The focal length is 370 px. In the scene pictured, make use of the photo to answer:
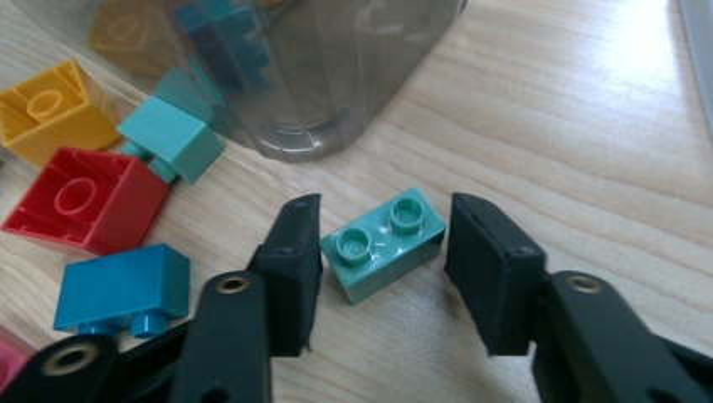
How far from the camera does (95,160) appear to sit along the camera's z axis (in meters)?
0.120

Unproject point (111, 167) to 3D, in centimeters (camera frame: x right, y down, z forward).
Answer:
(-8.0, -1.1, 11.9)

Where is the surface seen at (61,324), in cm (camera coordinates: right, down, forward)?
(-8.1, 3.4, 10.0)

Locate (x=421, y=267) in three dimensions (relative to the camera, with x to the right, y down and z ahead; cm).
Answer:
(2.0, 2.0, 11.1)

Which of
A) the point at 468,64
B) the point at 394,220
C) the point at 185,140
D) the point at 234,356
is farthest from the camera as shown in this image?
the point at 468,64

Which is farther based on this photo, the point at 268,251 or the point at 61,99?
the point at 61,99

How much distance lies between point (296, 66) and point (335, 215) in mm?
51

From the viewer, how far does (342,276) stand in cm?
9.3

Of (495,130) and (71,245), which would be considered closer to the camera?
(71,245)

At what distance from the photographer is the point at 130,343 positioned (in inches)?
3.85

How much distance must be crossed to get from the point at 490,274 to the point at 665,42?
14.0 cm

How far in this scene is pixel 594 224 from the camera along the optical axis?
11.1 cm

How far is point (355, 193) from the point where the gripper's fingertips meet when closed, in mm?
19

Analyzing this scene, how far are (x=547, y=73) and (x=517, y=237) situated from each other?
3.92 inches

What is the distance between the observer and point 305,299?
2.88 inches

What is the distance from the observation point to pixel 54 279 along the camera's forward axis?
0.409 ft

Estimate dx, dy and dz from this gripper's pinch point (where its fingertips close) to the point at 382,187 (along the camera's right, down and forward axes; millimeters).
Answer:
(0, -11, 14)

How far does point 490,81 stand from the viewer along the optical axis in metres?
0.143

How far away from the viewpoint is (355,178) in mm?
129

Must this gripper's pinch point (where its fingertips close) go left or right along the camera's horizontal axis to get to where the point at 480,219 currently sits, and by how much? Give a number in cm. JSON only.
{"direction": "right", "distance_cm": 1.8}

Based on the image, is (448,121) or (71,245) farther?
(448,121)

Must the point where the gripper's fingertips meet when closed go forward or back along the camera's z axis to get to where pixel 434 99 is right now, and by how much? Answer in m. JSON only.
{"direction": "forward", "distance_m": 0.030}

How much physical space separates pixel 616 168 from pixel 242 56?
0.119m

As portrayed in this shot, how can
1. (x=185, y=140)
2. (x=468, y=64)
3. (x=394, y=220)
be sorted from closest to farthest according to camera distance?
(x=394, y=220) < (x=185, y=140) < (x=468, y=64)

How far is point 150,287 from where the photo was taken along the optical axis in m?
0.102

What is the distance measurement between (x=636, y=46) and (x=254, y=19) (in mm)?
150

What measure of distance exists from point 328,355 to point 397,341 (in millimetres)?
20
